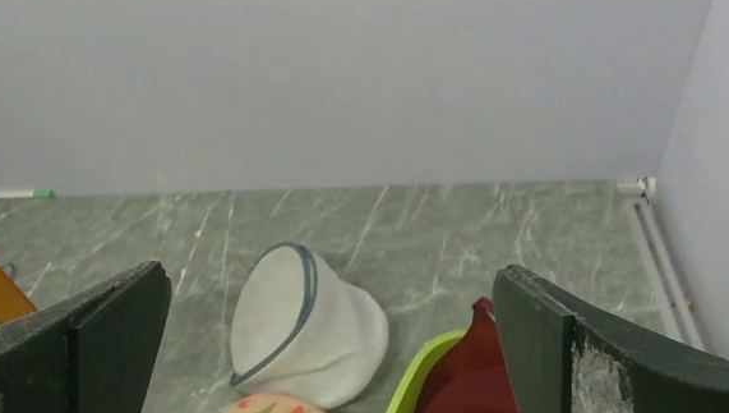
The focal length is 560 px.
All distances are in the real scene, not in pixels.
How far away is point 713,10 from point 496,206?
0.34 meters

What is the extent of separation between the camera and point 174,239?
0.81 meters

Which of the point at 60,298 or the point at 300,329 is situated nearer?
the point at 300,329

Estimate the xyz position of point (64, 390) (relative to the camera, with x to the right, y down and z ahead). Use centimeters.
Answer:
(-5.2, 3.2, 9.4)

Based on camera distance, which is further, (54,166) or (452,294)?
(54,166)

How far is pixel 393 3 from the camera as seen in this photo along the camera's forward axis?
65.5 cm

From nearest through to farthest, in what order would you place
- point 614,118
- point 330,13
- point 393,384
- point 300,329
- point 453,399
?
point 453,399 < point 300,329 < point 393,384 < point 330,13 < point 614,118

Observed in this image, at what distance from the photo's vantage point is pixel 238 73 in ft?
2.42

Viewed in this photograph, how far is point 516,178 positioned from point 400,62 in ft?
0.82

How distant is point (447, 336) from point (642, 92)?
0.41 meters

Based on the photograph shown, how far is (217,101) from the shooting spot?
2.531 ft

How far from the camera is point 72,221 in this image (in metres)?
0.87

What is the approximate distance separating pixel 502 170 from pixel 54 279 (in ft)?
2.19

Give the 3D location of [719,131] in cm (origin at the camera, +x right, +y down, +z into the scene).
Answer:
(38.7, -8.2, 60.8)

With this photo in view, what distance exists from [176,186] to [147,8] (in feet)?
0.98

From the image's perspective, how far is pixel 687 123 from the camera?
27.02 inches

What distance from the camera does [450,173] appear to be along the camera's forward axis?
0.82 meters

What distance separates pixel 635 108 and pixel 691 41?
9.9 cm

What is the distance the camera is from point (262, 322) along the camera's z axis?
64.6cm

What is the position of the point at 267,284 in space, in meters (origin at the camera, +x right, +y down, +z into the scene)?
(-0.117, 0.094, 0.666)

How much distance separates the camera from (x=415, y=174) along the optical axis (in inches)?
32.56

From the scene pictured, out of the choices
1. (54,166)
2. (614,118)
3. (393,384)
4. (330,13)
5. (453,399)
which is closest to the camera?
(453,399)

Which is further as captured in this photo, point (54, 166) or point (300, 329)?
point (54, 166)
